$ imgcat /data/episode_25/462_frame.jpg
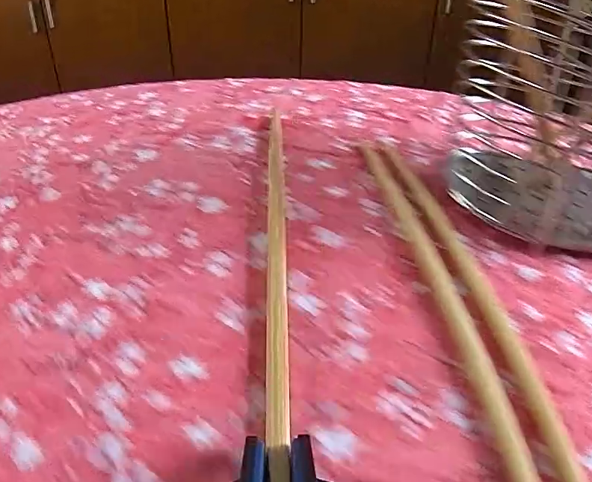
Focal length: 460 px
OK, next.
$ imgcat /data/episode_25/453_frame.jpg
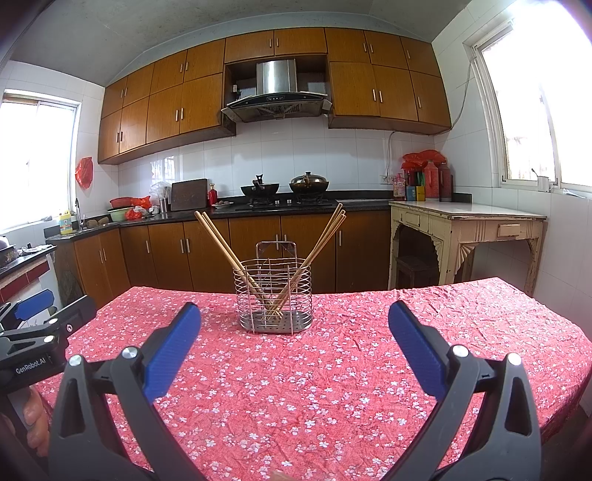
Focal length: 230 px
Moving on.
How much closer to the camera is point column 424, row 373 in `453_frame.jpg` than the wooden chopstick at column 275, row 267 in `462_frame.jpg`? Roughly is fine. 0.10 m
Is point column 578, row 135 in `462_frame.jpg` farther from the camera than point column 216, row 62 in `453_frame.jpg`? no
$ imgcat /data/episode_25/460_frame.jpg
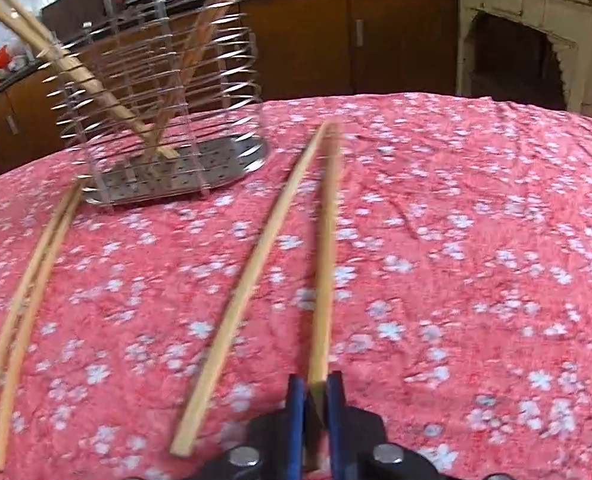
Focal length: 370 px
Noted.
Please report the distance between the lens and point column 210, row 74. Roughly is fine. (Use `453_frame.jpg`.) 1.44 m
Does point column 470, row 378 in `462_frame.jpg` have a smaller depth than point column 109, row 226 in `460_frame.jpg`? yes
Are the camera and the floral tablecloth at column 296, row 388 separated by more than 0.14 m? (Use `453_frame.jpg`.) yes
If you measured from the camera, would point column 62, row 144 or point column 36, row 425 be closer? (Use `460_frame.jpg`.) point column 36, row 425
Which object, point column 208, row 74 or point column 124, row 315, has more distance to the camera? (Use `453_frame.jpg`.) point column 208, row 74
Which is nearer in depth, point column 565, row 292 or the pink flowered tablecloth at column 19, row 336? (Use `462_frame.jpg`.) the pink flowered tablecloth at column 19, row 336
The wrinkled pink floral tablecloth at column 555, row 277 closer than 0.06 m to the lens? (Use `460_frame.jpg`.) no
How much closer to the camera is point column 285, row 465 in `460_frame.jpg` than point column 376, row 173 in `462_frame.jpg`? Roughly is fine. 0.15 m
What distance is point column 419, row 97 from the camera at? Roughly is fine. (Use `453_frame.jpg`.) 1.41 m
